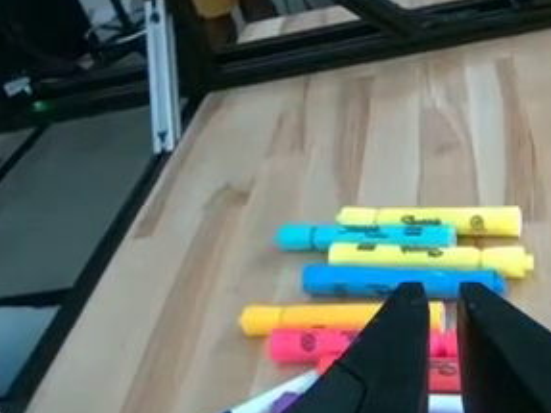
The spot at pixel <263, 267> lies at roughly 42.7 cm from the camera.
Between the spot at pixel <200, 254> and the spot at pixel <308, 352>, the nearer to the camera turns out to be the spot at pixel <308, 352>.
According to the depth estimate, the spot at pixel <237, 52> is 70.8 cm from the camera.
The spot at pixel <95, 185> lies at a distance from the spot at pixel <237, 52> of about 192.8 cm.
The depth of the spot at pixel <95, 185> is 252.9 cm.
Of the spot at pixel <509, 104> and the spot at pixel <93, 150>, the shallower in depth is the spot at pixel <509, 104>.
